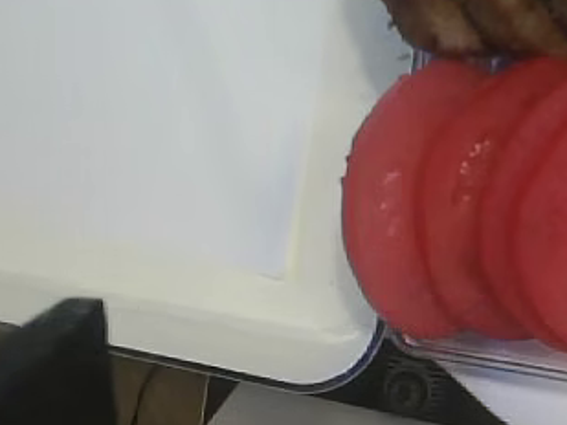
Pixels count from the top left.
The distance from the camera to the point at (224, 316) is 0.327 m.
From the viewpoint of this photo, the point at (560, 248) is 0.234 m away.
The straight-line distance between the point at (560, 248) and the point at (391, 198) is 0.047 m.
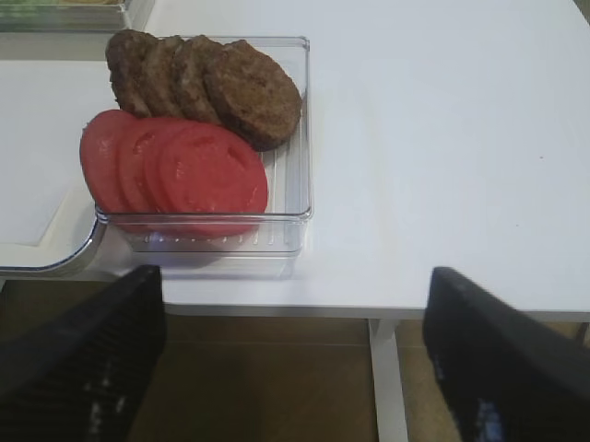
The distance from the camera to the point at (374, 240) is 0.325 m.
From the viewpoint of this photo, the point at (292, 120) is 0.365 m away.
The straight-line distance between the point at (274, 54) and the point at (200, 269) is 0.196 m.
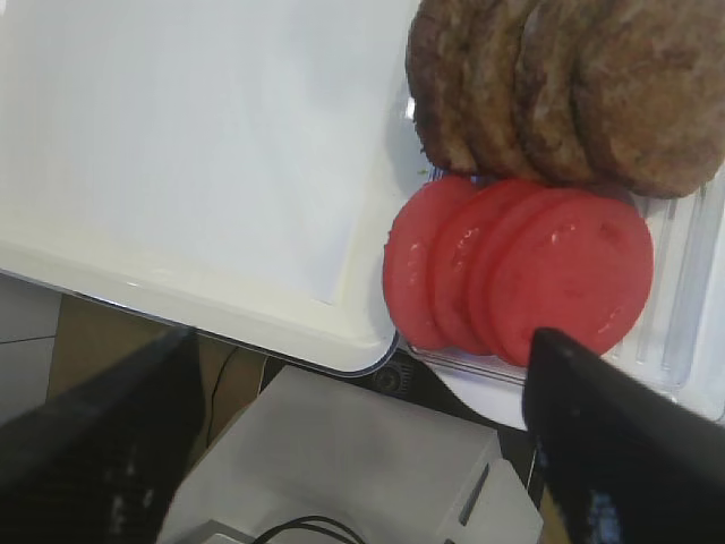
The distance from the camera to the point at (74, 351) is 1.323 m.
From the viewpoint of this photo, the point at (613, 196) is 0.246 m away.
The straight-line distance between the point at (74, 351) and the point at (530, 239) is 1.351 m.
